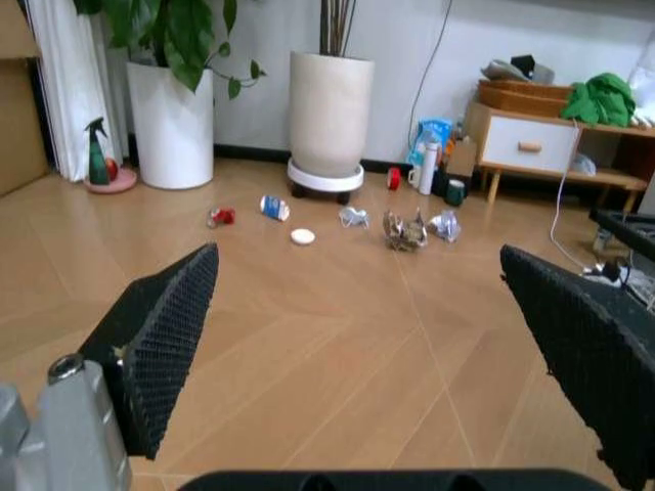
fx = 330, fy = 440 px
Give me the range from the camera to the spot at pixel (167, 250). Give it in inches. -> 46 inches.
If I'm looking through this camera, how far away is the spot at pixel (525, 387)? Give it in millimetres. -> Around 853 millimetres.
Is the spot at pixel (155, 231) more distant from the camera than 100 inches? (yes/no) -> No.
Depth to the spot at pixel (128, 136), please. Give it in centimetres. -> About 189 centimetres.
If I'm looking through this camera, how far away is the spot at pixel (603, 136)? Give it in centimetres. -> I'd estimate 205 centimetres.
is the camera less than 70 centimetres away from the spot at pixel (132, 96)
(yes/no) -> No.
